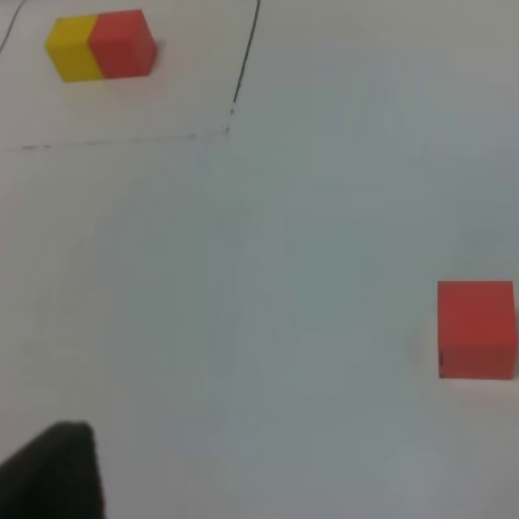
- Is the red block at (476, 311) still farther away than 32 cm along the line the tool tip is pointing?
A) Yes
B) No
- B) No
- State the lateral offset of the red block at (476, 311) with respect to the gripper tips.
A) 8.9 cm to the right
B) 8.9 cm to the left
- A) 8.9 cm to the right
